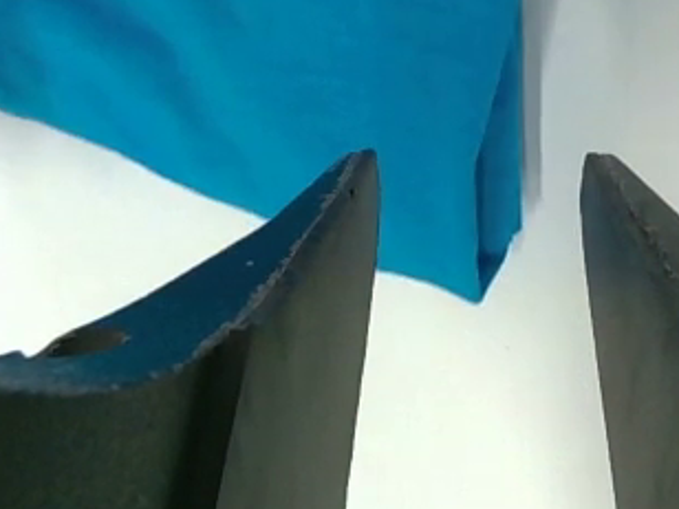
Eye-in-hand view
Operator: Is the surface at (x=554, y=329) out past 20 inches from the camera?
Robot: No
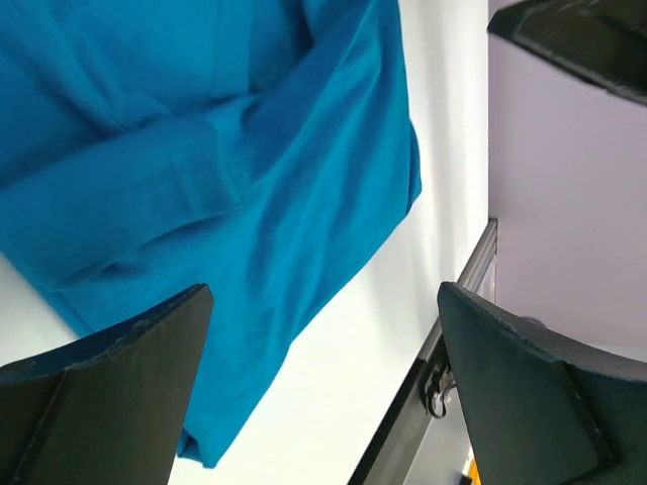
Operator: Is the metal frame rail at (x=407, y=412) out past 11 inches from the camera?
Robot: Yes
